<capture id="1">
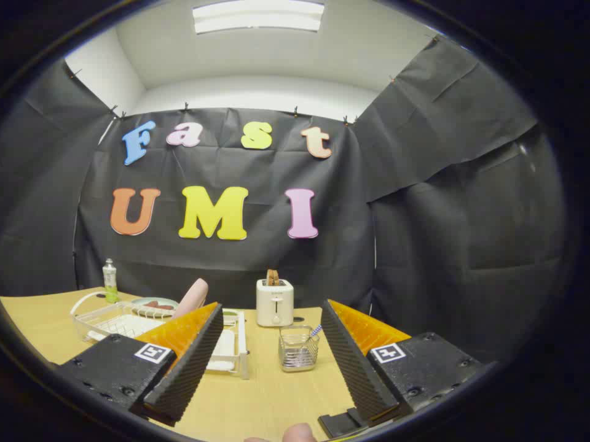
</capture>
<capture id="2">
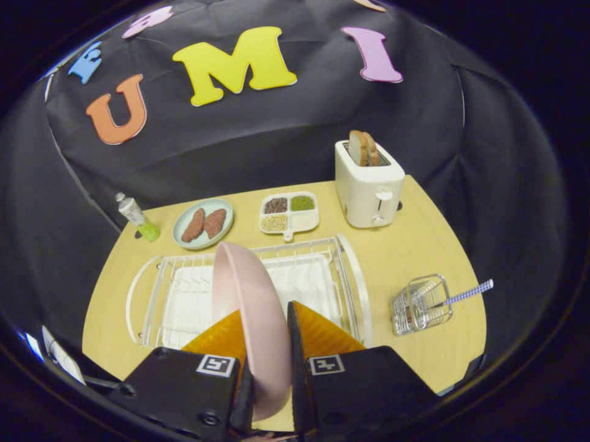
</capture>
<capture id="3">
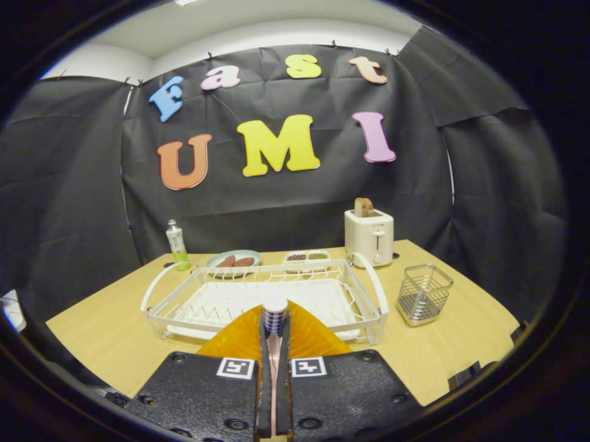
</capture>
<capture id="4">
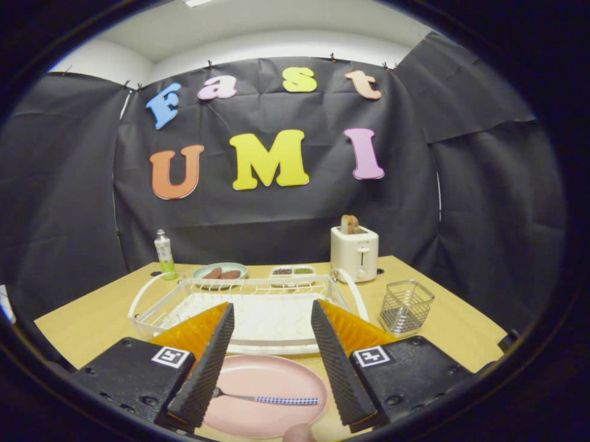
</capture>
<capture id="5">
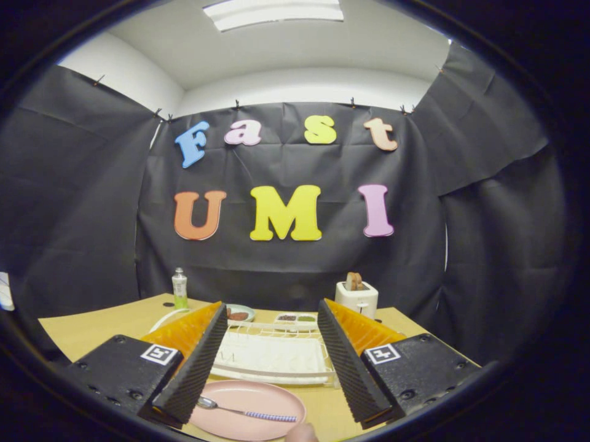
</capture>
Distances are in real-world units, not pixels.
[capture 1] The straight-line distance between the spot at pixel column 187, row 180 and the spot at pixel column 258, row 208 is 0.425 metres.
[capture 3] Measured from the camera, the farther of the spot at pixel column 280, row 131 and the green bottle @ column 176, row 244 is the spot at pixel column 280, row 131.
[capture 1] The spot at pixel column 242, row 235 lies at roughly 0.940 metres from the camera.
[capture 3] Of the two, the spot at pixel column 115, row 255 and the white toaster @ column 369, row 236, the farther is the spot at pixel column 115, row 255.
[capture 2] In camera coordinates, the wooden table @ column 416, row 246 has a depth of 0.419 metres.
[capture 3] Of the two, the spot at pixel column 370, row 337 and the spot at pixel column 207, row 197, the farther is the spot at pixel column 207, row 197.
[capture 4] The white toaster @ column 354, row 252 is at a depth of 0.551 metres.
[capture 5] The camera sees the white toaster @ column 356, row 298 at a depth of 0.551 metres.
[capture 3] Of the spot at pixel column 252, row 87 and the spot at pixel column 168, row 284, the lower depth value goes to the spot at pixel column 168, row 284.
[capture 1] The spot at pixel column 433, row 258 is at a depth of 0.631 metres.
